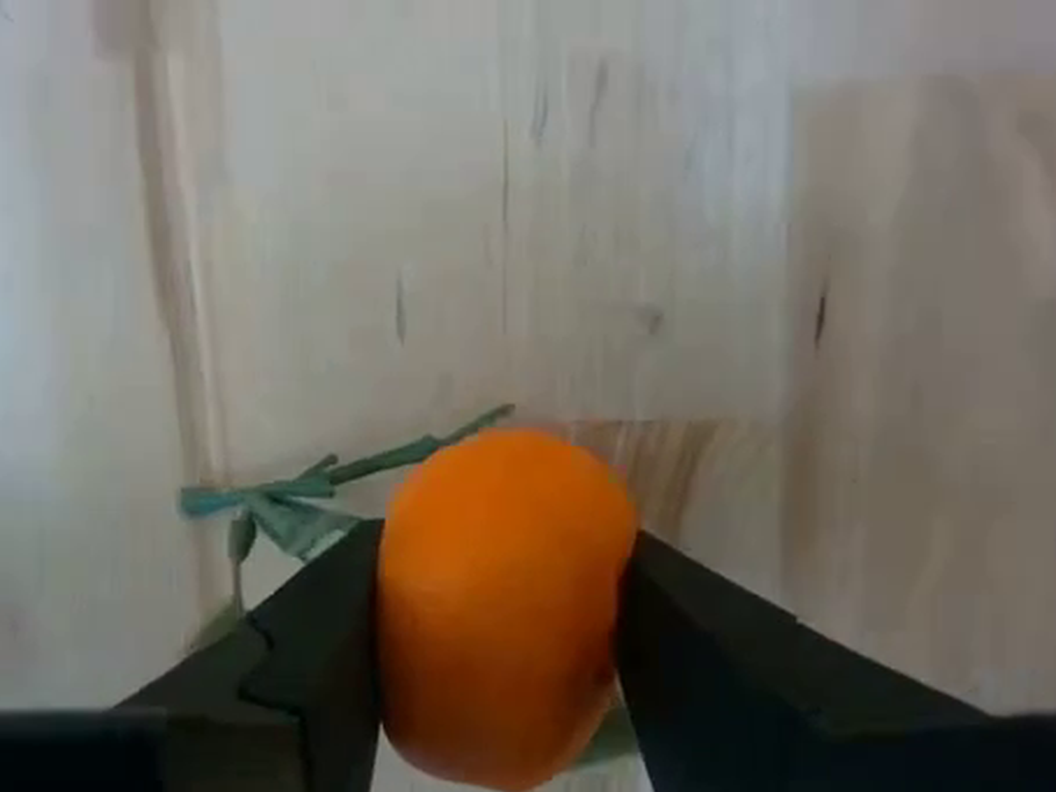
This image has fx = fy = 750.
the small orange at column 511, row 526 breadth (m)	0.03
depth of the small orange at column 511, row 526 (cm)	8
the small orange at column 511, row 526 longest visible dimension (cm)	4
